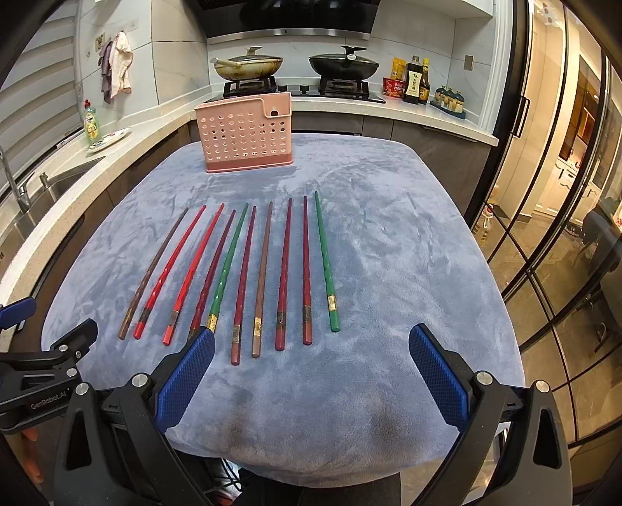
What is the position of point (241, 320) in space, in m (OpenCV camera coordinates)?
(-0.070, 0.058, 0.226)

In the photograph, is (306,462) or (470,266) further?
(470,266)

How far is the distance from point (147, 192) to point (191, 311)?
347 millimetres

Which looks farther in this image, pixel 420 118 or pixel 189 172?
pixel 420 118

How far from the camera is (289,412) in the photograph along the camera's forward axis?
0.17 m

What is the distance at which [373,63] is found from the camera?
74.6 centimetres

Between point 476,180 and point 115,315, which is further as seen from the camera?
point 476,180

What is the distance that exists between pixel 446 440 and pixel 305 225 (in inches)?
11.75

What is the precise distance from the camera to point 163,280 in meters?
0.26

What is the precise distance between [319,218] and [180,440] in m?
0.31

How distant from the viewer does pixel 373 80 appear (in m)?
1.07

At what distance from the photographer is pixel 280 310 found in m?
0.23

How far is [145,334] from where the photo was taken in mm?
207

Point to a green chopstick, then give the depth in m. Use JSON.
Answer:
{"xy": [327, 265], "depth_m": 0.273}

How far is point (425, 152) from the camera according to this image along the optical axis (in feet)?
2.81

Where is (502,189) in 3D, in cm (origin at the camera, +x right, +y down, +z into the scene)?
(194.6, -73.7, 181.0)

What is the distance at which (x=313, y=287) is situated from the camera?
0.841 ft

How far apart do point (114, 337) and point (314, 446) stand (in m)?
0.24
